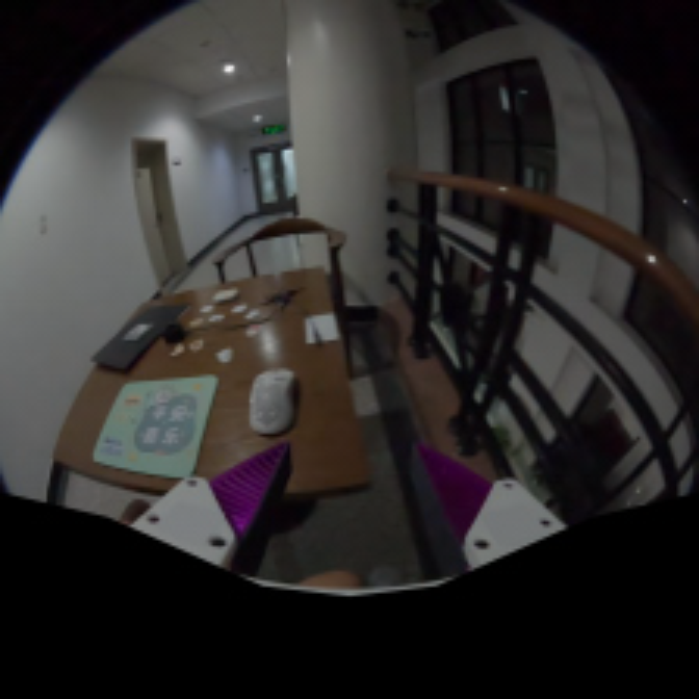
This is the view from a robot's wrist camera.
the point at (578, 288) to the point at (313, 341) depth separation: 1.69 m
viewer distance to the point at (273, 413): 0.37 m
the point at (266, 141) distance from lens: 4.96 m
